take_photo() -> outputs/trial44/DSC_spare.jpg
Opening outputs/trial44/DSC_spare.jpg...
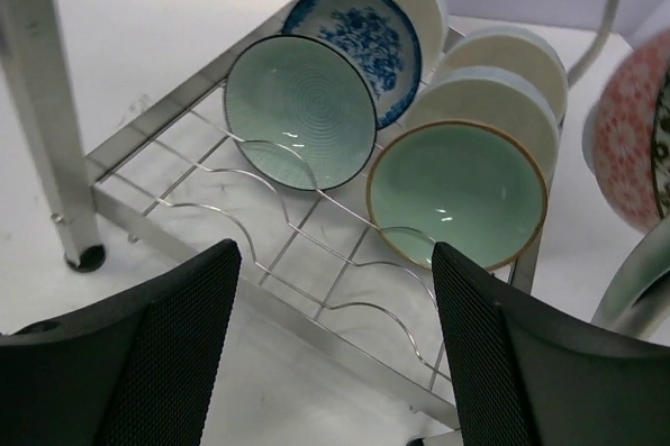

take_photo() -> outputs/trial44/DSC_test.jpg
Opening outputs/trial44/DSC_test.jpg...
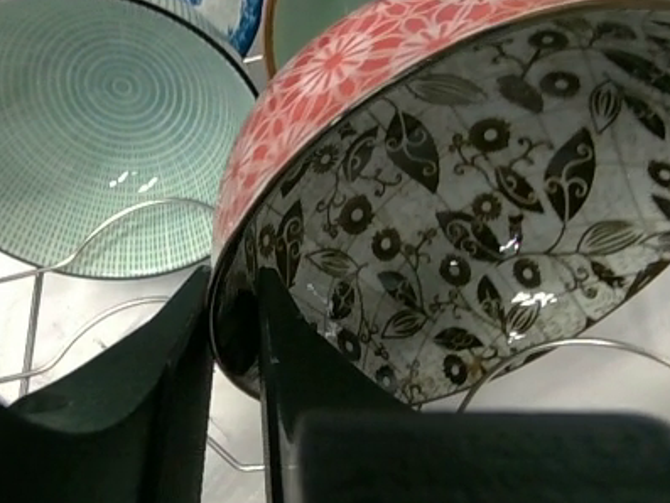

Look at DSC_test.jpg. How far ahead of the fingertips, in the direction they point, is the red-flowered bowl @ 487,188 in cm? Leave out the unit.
3.3
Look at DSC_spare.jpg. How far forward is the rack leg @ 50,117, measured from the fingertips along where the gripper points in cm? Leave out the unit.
5.6
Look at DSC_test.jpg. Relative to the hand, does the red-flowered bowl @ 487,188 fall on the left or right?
right
